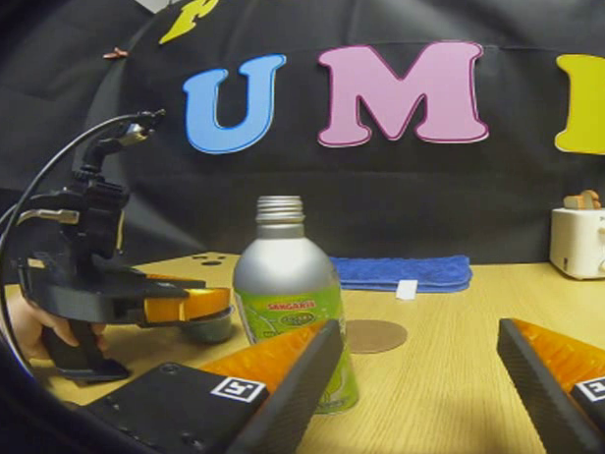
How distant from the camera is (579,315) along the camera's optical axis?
9.93 inches

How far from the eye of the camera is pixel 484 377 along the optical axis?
0.210 metres

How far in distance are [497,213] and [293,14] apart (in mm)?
755

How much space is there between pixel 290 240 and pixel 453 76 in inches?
22.61

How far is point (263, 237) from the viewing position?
17.6cm

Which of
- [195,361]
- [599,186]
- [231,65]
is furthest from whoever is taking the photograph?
[231,65]

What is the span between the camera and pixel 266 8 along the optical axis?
2.154ft

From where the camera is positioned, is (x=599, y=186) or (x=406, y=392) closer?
(x=406, y=392)

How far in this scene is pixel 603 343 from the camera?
0.592ft

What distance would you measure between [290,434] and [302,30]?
82.7cm

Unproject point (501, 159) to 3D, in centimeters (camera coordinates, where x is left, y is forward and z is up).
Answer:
(-38.7, 51.3, 15.5)

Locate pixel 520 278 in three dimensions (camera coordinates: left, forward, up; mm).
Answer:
(-379, 451, -114)

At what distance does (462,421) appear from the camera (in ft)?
0.540

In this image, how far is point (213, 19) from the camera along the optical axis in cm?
72.2

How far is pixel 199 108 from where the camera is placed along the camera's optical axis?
76.3cm

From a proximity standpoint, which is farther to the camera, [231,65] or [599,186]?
[231,65]

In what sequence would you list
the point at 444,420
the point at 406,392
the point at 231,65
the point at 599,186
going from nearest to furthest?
the point at 444,420
the point at 406,392
the point at 599,186
the point at 231,65

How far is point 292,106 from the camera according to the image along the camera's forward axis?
2.268 ft

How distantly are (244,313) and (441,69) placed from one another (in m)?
0.625

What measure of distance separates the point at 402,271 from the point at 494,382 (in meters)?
0.369

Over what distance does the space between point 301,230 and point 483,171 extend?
20.55 inches

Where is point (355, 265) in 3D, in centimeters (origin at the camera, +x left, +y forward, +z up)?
(-10.9, 65.4, -9.4)

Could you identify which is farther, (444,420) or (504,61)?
(504,61)
